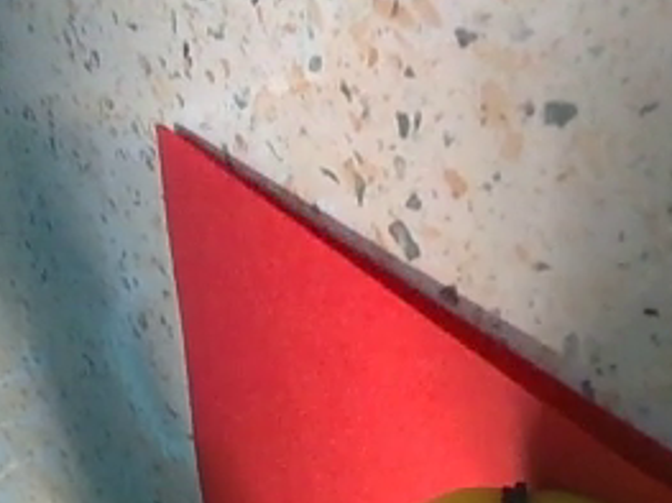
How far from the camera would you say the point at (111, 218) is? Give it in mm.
173 millimetres
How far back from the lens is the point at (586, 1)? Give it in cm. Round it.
7 centimetres
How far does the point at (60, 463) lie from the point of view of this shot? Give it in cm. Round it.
26 centimetres
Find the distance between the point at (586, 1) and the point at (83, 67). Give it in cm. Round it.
11 centimetres
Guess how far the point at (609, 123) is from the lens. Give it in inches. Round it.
3 inches
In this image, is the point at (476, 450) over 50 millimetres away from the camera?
yes
